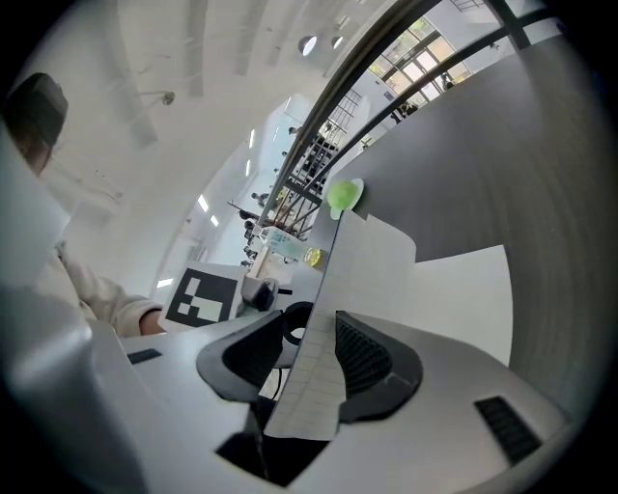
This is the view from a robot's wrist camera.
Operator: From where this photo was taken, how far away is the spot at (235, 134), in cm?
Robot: 247
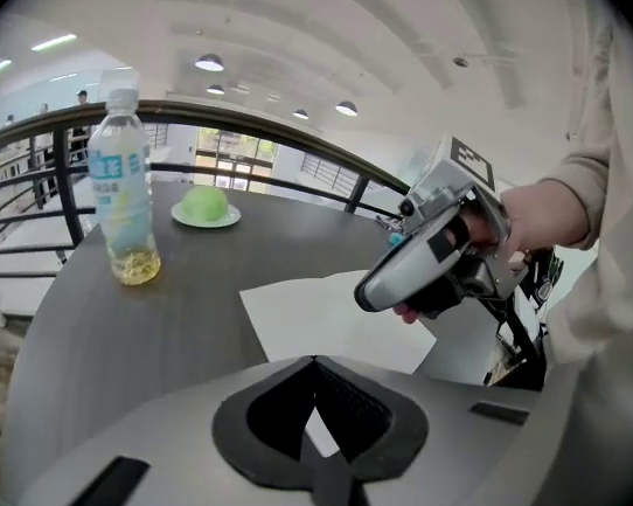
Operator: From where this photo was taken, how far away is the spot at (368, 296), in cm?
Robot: 12
